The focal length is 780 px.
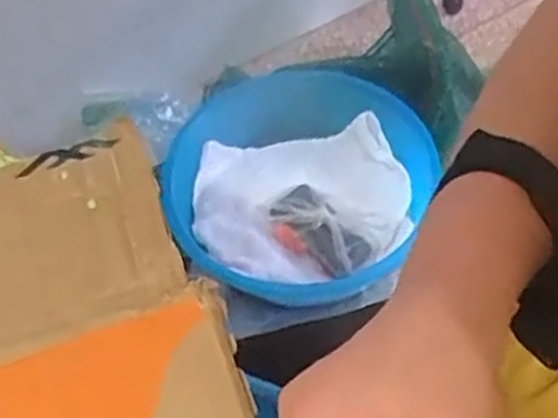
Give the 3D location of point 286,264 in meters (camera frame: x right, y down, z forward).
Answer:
(0.011, 0.079, 1.121)

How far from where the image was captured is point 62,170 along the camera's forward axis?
40.9cm

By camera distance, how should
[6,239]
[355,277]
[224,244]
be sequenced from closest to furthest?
[6,239] → [355,277] → [224,244]

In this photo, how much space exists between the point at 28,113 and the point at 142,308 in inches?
39.78

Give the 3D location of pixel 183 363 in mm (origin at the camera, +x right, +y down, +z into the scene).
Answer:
(-42, 68, 345)

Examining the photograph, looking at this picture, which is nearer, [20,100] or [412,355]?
[412,355]

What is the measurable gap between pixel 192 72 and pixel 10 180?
3.427ft

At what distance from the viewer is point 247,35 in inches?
57.19

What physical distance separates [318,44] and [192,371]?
1.265m

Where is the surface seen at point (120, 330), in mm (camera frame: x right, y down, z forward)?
(-71, 54, 353)

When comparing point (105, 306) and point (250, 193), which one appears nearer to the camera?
point (105, 306)

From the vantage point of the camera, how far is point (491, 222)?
316mm

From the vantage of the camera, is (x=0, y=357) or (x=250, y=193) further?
(x=250, y=193)

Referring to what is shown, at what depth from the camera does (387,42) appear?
1.448 meters

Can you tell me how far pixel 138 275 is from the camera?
0.370 metres

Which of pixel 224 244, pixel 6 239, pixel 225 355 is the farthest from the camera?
pixel 224 244

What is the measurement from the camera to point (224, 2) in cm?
136.4

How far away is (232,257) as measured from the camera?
1194 mm

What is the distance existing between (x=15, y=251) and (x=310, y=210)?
814 millimetres

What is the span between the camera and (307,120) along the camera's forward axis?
1315 millimetres

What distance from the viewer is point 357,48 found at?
153.5 cm

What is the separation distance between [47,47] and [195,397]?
0.978 m

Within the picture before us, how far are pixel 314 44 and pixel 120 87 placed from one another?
40.1 centimetres
